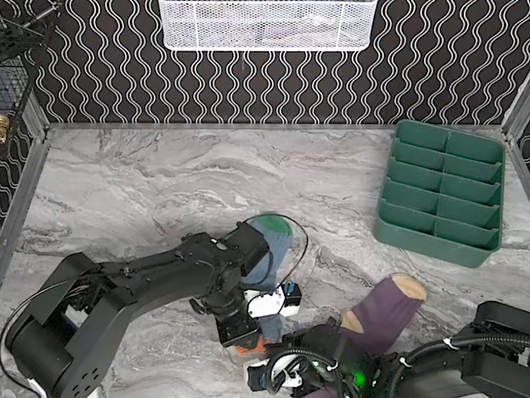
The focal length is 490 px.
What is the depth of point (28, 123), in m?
1.229
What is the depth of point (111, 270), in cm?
52.8
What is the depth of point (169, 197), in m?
1.096
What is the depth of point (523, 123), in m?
1.227
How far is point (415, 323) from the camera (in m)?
0.921
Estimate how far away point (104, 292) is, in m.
0.518
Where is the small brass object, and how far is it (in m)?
(0, 123), 0.829 m
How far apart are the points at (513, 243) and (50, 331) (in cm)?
91.5
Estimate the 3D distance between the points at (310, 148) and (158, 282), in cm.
71.4
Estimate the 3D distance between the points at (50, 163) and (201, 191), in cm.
37.0
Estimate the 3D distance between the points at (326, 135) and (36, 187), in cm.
69.0
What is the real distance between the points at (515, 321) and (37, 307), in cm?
48.8
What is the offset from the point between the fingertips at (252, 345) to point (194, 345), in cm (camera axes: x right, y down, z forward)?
-10.4, 0.5, 1.7
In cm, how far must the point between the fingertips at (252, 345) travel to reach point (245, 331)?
10.7
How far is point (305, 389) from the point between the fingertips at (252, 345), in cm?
12.1
